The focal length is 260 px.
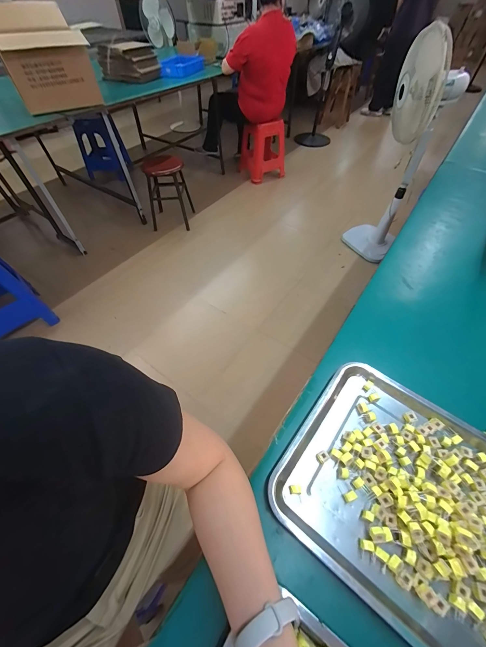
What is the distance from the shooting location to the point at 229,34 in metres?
1.92

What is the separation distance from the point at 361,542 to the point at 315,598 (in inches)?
3.39

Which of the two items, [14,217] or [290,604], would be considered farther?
[14,217]

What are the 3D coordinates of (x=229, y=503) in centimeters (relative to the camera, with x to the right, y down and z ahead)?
(-1.6, 22.2, 31.8)

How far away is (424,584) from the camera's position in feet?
1.00

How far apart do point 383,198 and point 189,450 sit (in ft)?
8.40

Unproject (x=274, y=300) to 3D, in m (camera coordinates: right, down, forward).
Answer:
(0.190, -0.139, 1.542)

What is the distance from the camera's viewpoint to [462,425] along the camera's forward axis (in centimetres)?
42.3

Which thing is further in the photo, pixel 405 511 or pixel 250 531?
pixel 405 511

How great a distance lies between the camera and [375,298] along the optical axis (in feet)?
1.95

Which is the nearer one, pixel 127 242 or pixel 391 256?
pixel 391 256

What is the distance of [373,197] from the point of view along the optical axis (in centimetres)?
218.5

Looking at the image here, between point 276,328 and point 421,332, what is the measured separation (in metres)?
0.90

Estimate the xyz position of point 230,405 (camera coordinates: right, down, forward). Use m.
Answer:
(-0.056, 0.379, 1.194)

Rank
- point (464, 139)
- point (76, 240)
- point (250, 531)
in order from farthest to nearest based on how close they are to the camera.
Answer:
point (464, 139) > point (76, 240) > point (250, 531)

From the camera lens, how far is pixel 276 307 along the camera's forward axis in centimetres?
150.9

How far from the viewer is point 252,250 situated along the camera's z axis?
6.070 feet

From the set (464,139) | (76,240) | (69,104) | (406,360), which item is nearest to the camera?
(406,360)

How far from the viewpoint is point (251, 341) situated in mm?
1374

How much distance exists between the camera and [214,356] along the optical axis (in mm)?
1348

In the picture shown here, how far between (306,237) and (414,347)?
1.54 metres

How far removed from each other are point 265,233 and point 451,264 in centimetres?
145.6

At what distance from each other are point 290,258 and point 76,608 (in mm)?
1770
